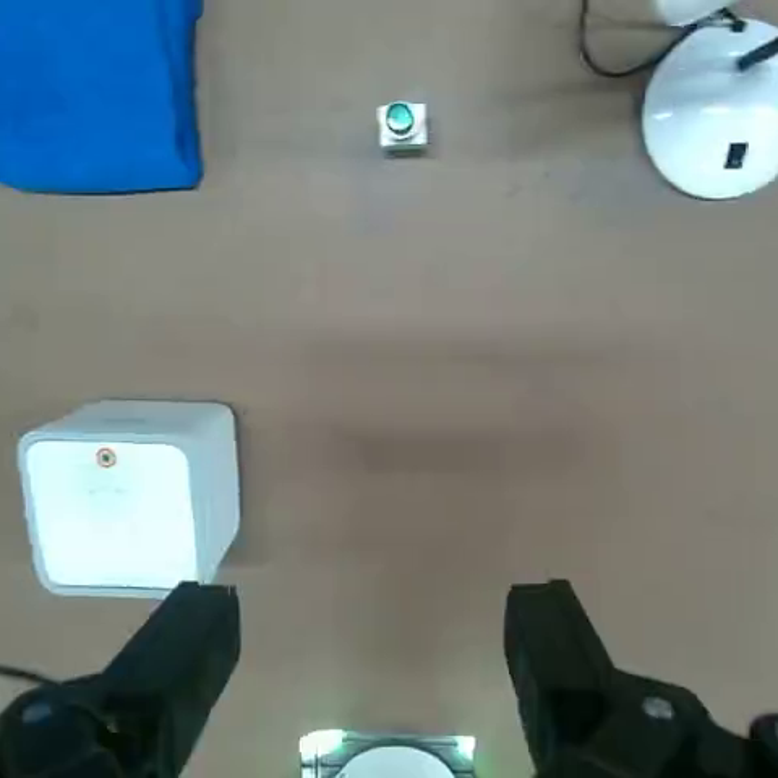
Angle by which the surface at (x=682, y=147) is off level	13°
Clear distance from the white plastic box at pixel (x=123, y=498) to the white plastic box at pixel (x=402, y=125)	26.7 cm
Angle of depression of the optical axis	75°
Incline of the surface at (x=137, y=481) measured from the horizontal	1°
